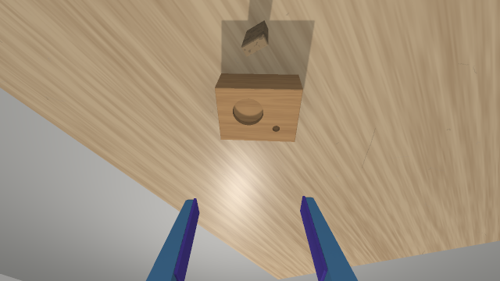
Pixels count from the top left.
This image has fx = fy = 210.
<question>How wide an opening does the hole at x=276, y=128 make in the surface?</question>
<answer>0.8 cm</answer>
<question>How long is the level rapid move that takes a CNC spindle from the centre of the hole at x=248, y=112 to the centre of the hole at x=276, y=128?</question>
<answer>3.6 cm</answer>
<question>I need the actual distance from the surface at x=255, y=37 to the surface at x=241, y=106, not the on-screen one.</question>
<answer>7.6 cm</answer>
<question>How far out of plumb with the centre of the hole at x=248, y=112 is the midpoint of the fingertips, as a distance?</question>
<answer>0.9 cm</answer>
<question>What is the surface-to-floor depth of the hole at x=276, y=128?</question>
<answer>0.5 cm</answer>
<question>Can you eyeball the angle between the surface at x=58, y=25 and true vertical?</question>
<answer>90°</answer>
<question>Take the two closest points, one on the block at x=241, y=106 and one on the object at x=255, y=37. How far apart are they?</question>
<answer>3.5 cm</answer>
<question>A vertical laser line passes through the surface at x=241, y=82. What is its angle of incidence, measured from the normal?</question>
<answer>90°</answer>
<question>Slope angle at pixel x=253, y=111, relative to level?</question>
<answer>0°</answer>
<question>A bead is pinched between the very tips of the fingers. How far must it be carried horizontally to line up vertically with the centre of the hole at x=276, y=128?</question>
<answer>2.9 cm</answer>
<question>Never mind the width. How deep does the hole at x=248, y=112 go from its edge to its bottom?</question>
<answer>0.6 cm</answer>
